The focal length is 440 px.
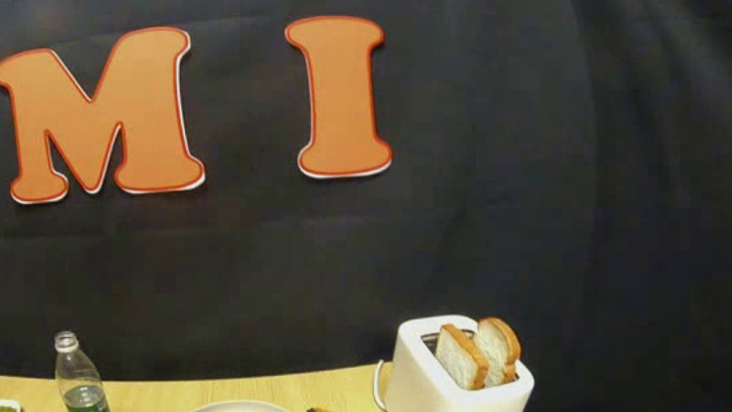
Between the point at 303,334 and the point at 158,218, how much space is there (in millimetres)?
350

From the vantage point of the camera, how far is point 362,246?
74.2cm

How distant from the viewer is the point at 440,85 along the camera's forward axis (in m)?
0.733

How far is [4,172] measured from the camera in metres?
0.560

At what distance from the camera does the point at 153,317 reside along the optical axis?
2.217ft

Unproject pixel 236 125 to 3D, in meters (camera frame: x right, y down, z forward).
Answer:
(-0.201, -0.148, 0.659)

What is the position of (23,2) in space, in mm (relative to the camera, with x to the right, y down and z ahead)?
(-559, -446, 514)

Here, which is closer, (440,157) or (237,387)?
(237,387)

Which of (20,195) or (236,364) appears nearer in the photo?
(20,195)

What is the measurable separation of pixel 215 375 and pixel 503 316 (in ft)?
1.923

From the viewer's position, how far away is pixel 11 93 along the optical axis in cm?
53.9

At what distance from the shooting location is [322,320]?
74.9 cm

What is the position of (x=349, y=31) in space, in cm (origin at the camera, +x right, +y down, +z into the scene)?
(-0.6, -32.8, 68.0)

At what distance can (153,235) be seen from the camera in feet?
2.142

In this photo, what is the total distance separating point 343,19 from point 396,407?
67.5 cm

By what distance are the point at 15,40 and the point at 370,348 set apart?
92.6 centimetres

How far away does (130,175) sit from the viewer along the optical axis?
62.6 cm

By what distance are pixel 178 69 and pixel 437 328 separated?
584mm

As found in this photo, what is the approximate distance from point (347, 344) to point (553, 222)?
48.5 centimetres

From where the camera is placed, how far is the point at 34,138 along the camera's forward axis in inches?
22.29

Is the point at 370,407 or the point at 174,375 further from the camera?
the point at 174,375
